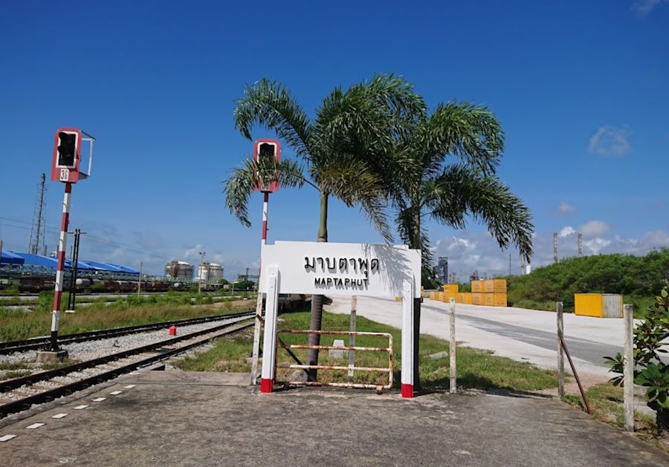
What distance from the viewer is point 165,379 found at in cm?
954

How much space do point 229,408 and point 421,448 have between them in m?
3.09

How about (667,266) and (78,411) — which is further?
(667,266)

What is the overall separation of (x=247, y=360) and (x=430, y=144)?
25.8 feet

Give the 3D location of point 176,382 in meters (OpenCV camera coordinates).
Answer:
(-3.07, 2.91, 9.18)

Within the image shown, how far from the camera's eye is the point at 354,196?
27.9 ft

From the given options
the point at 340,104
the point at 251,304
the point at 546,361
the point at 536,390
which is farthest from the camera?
the point at 251,304

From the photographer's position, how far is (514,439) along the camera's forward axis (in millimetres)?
6180

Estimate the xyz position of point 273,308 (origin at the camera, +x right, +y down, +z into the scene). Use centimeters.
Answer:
(-109, 135, 850)

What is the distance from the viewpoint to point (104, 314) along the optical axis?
2634 centimetres

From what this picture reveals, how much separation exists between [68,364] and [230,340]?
8142 millimetres

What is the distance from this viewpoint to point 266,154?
31.3 ft

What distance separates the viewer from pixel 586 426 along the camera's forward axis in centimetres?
698

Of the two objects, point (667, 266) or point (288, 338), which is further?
point (667, 266)

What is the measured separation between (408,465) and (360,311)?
4550 centimetres

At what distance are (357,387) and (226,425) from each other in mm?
3388

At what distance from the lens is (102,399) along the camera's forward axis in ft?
24.9

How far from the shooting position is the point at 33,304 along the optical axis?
34.1m

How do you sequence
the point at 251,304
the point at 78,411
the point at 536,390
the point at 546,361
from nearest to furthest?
the point at 78,411 → the point at 536,390 → the point at 546,361 → the point at 251,304

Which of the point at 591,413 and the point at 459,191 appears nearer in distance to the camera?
the point at 591,413

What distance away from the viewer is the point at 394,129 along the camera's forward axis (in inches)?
382

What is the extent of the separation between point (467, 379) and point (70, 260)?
75.2 metres

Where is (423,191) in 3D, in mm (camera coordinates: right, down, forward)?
(1805, -861, 9586)
